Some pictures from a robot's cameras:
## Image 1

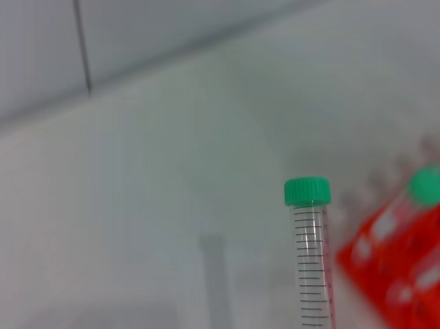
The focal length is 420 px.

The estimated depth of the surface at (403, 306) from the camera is 296 millimetres.
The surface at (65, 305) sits 306 millimetres from the camera.
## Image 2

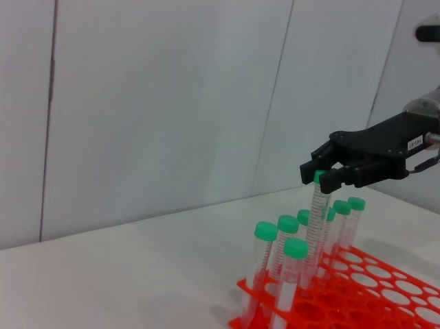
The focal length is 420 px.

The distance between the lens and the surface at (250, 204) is 775 millimetres.
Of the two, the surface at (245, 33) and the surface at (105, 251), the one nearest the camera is the surface at (105, 251).
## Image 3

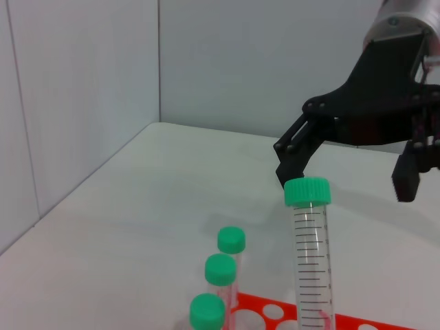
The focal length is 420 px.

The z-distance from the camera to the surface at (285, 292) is 430 millimetres.
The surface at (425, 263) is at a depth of 488 millimetres.
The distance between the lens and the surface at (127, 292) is 415 millimetres.
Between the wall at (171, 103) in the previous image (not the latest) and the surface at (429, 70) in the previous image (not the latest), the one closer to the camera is the wall at (171, 103) in the previous image (not the latest).
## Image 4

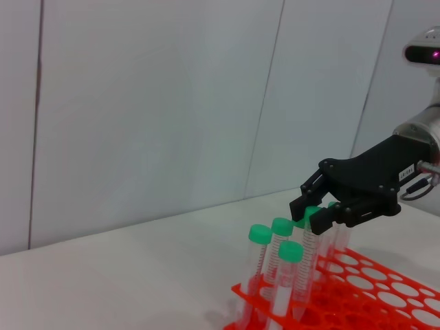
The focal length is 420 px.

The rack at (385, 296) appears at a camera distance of 480 millimetres.
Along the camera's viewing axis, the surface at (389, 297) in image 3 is 433 millimetres out.
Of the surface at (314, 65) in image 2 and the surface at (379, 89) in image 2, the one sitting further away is the surface at (379, 89) in image 2.
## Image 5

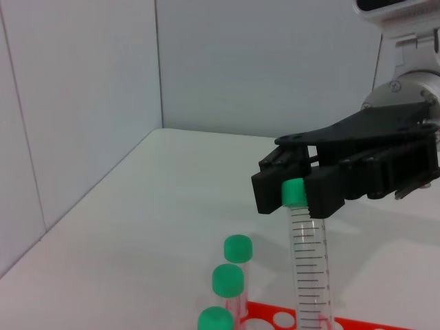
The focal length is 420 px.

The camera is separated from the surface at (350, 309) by 410 millimetres.
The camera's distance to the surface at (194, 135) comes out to 802 millimetres.
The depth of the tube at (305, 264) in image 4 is 391 millimetres.
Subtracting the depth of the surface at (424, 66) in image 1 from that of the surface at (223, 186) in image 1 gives -122 millimetres.
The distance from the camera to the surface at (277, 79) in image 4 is 753 millimetres.
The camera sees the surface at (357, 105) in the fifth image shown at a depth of 752 millimetres.
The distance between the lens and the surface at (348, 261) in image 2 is 505 millimetres.
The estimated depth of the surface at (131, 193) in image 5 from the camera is 600 millimetres.
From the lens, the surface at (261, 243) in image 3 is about 499 millimetres away.
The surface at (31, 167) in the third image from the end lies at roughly 482 millimetres from the camera.
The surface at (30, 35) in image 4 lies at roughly 449 millimetres from the camera.
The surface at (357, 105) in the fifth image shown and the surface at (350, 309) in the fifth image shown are 439 millimetres apart.
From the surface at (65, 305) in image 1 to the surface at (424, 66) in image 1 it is 459 millimetres.
